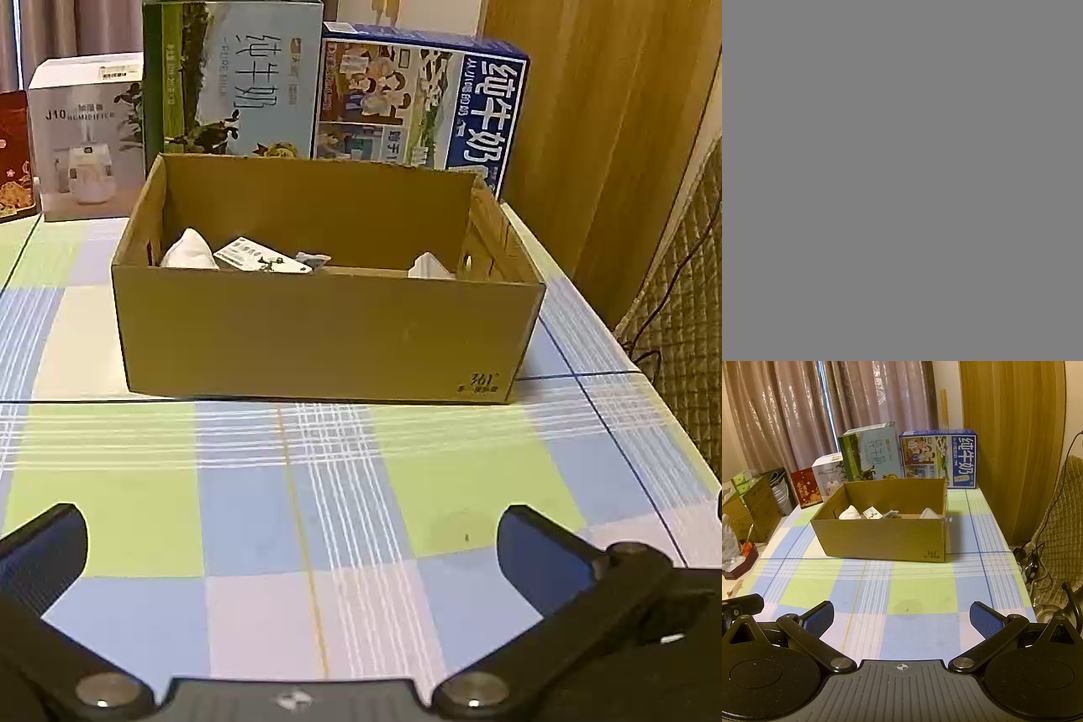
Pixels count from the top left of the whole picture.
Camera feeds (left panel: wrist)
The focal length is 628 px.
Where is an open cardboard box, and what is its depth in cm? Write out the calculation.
Pixel: (323, 338)
Edges: (111, 274), (542, 290)
Apparent size = sqrt((542 - 111)**2 + (290 - 274)**2) = 431 px
Actual size ~ 32.6 cm
Distance = focal length * actual size / apparent size = 628 * 32.6 / 431 = 47.5 cm
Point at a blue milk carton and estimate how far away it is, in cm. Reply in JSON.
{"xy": [423, 98], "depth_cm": 74.0}
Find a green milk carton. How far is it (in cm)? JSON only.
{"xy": [230, 73], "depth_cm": 65.4}
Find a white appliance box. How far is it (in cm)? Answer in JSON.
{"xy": [88, 137], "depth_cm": 67.2}
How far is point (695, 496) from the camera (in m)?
0.460
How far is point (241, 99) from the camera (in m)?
0.678
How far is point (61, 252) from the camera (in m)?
0.684
